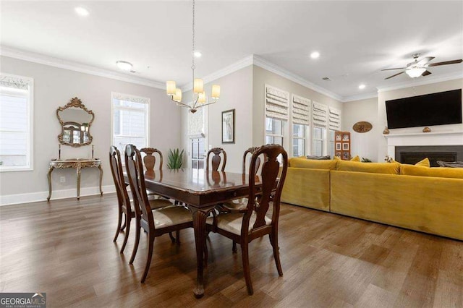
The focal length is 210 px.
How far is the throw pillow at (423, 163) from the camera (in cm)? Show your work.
Edge pixels: (414, 164), (430, 164)
Physical size ≈ 20.8 cm
Apparent size = 430 - 414 = 16 px
Distance from the camera = focal length * physical size / apparent size = 210 * 20.8 / 16 = 273.0 cm
